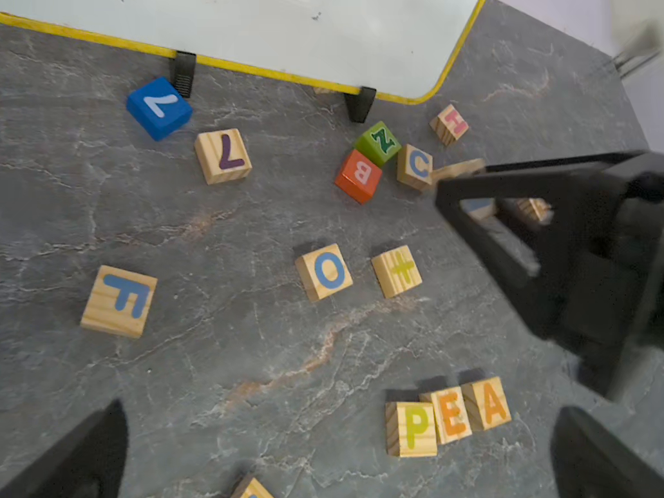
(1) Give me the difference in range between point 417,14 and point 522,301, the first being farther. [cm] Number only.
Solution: 16.2
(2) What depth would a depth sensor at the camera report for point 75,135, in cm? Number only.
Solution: 26.3
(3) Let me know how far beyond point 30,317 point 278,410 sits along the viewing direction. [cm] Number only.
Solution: 5.1
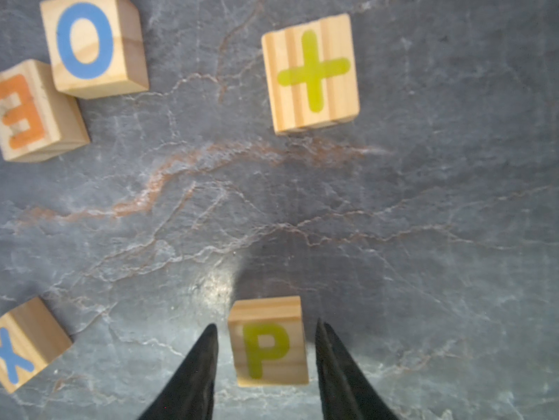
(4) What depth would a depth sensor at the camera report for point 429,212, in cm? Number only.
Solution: 9.7
